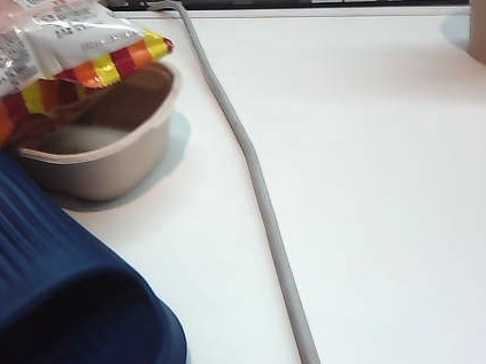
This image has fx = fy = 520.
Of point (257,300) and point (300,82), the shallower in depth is point (257,300).
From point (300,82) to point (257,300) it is 19.7 centimetres.
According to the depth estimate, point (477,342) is 22.5 centimetres from the camera.
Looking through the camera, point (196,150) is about 34.8 centimetres away.
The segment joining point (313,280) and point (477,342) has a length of 7.3 centimetres.
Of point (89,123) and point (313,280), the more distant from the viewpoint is point (89,123).
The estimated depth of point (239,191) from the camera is 31.3 centimetres.
